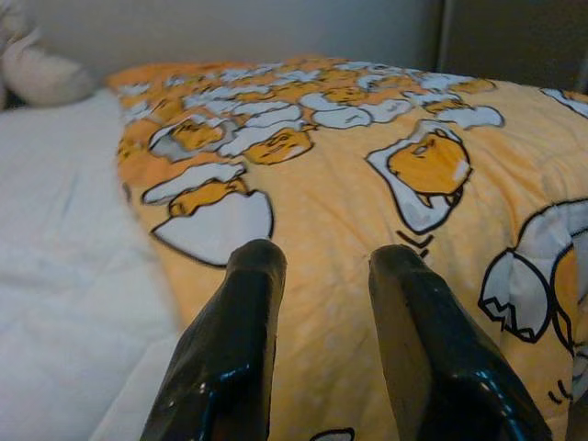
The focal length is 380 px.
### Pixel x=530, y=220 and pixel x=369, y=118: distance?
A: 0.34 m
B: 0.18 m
A: 0.34 m

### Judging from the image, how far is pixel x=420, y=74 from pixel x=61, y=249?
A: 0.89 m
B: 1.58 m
A: 0.89 m

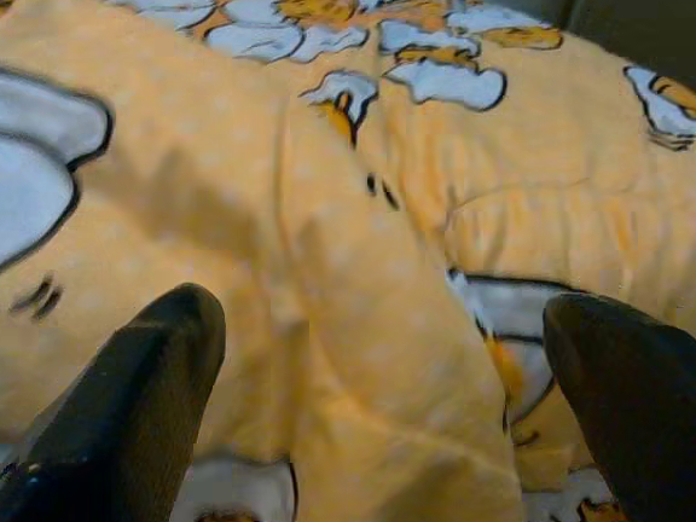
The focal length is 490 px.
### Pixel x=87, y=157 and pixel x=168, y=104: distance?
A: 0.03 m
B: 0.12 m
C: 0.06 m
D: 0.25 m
C: 0.06 m

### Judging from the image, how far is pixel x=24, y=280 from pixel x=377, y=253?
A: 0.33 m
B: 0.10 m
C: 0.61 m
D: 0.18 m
D: 0.18 m

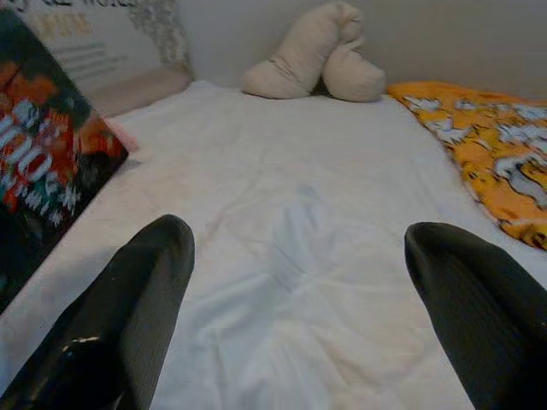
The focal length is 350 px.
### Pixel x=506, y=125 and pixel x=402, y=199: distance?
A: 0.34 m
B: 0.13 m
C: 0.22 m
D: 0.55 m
D: 0.55 m

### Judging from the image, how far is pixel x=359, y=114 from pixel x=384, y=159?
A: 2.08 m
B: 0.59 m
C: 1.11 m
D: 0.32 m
D: 0.32 m

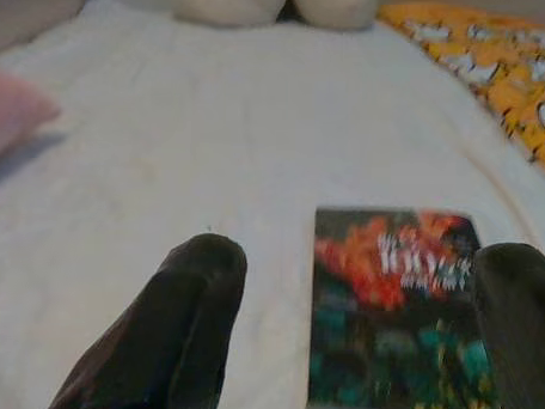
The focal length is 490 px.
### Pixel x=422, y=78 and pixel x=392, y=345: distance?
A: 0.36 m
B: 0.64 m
B: 0.64 m

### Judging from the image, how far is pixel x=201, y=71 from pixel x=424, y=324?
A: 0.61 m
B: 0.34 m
A: 0.61 m

